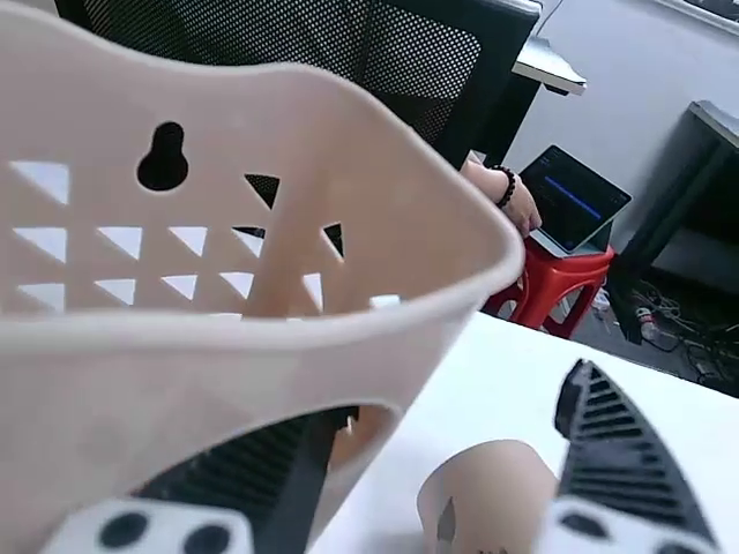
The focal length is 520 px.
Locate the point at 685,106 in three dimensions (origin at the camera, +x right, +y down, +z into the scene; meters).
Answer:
(1.077, -0.542, 1.759)

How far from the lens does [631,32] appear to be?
64.54 inches

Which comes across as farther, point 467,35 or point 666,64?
point 666,64

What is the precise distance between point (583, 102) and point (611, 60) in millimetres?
152

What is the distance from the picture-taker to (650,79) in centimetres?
171.9

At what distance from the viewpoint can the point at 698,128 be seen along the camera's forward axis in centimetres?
179.7

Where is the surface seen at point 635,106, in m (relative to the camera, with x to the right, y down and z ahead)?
(0.923, -0.549, 1.785)

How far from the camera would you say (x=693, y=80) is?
1.70 m

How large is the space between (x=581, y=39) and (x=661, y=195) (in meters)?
0.70

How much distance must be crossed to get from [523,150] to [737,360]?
3.281 ft

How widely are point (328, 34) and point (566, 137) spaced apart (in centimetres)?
165.3

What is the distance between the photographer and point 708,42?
1618mm

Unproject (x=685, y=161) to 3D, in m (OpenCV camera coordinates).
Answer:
(1.149, -0.385, 1.879)

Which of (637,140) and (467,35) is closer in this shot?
(467,35)

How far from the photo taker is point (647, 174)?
1.94 meters

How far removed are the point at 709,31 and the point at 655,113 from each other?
0.28 m

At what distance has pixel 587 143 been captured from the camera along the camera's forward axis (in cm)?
189.5

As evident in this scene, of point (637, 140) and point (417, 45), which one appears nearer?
point (417, 45)

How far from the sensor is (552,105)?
1.83 meters

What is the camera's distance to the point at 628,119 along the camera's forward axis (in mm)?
1815

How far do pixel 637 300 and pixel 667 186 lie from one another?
47.3 centimetres
